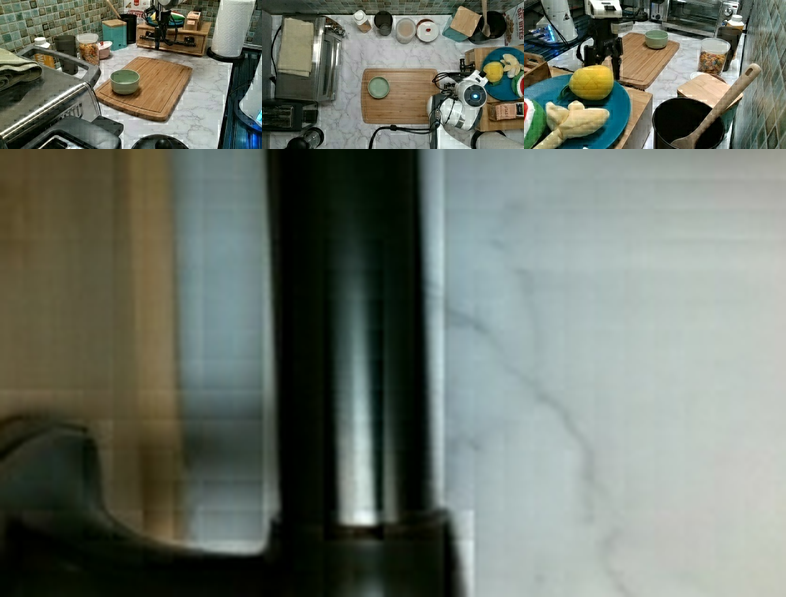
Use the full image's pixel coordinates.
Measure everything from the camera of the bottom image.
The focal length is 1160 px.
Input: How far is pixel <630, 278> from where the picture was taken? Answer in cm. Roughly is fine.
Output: 23 cm
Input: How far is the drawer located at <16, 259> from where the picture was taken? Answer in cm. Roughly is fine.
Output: 16 cm
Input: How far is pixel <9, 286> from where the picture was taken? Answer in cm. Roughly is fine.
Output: 16 cm
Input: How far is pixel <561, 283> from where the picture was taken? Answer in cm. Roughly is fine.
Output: 23 cm
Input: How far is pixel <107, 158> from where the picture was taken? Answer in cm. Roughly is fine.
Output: 20 cm
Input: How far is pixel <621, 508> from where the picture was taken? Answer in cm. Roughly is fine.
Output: 24 cm
